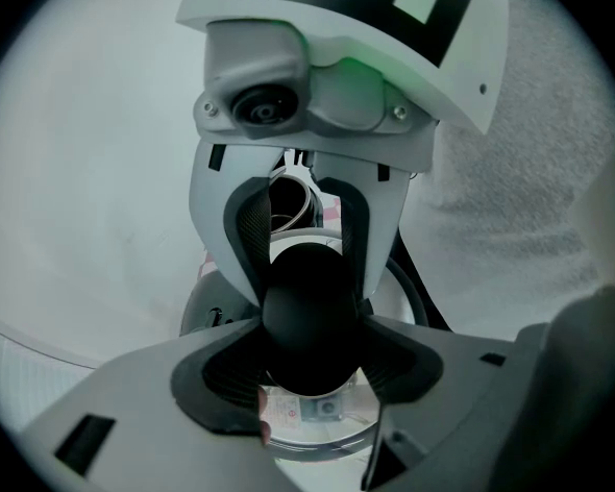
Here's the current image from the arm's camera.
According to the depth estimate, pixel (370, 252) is 102 mm from the camera.
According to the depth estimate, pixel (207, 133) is 60 mm from the camera.
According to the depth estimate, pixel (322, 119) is 52 mm from the camera.
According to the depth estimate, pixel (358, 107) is 48 mm from the camera.
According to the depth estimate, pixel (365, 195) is 85 mm from the camera.
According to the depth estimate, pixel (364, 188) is 83 mm from the camera.
